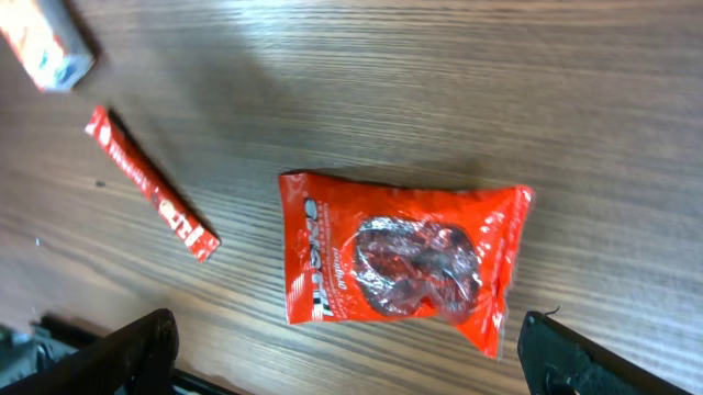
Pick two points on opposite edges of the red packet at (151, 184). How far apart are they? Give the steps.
Actual size ~ 15.6 cm
Opposite edges: (92, 117), (211, 252)
Size in the image = sqrt((211 - 92)**2 + (252 - 117)**2) = 180 px
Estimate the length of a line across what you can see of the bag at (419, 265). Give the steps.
Actual size ~ 15.4 cm
Opposite edges: (284, 257), (512, 271)
Size in the image = sqrt((512 - 284)**2 + (271 - 257)**2) = 228 px
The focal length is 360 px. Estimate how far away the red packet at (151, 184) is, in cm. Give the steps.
Depth = focal length * actual size / size in the image = 360 * 15.6 / 180 = 31.2 cm
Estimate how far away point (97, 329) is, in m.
0.439
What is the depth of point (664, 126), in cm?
17.2
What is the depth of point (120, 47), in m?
0.281
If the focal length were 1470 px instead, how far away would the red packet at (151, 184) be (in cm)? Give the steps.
Depth = focal length * actual size / size in the image = 1470 * 15.6 / 180 = 127.4 cm
